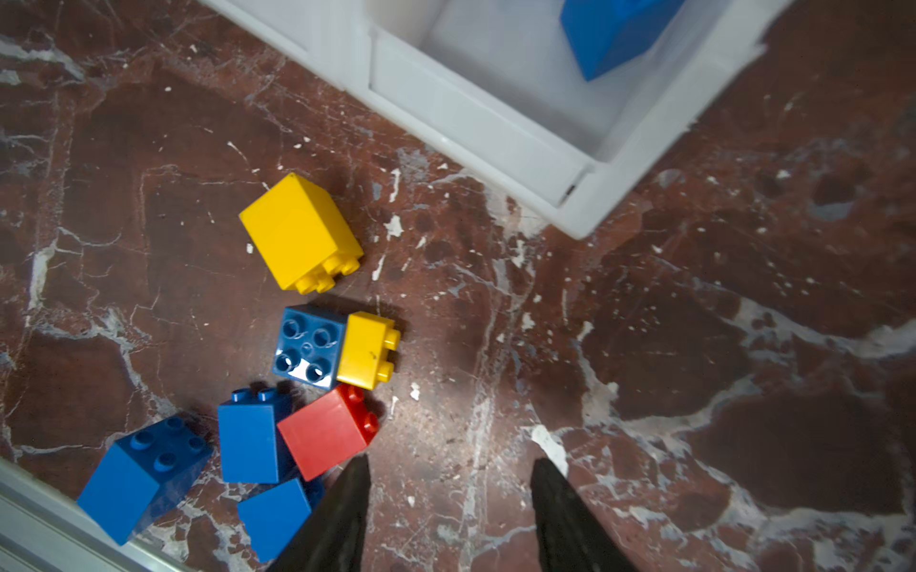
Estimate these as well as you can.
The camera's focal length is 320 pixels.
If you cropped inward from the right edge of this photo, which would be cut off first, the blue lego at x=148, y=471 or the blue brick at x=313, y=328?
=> the blue brick
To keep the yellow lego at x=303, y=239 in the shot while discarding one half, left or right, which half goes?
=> right
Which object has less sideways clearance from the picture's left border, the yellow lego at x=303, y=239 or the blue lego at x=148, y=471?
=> the blue lego
